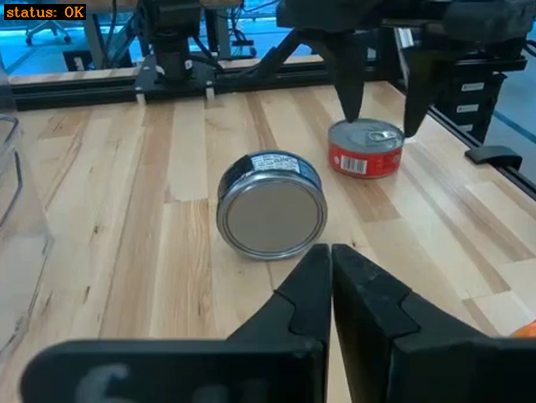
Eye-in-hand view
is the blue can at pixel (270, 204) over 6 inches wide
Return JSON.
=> {"answer": false}
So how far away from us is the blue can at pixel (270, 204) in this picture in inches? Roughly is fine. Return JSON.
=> {"answer_in": 11}
